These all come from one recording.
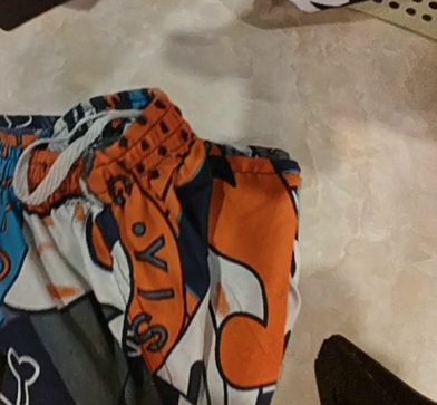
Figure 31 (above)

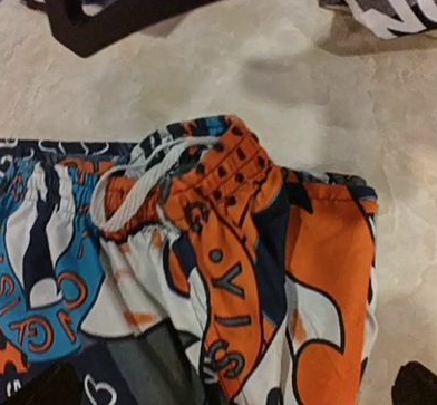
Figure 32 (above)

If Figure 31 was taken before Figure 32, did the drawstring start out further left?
yes
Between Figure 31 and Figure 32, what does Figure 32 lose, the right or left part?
right
